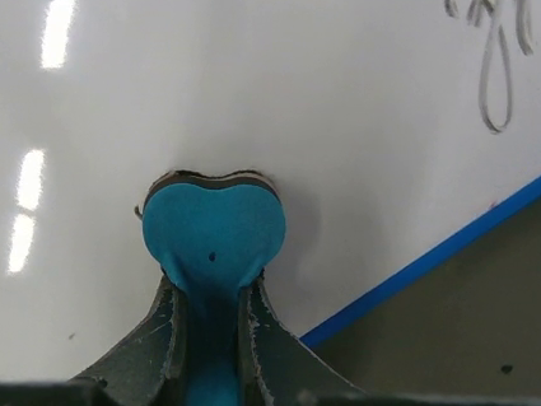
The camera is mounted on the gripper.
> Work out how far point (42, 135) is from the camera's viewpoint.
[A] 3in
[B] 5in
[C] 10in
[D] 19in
B
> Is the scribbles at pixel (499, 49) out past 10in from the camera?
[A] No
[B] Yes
A
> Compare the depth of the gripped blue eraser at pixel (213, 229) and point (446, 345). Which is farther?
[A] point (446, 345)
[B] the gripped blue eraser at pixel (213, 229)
A
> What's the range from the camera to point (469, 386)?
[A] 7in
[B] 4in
A
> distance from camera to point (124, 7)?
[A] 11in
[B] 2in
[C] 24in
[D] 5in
D
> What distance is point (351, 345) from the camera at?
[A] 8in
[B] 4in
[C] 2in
A
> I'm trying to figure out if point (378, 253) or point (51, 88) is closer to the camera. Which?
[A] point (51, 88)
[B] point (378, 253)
A
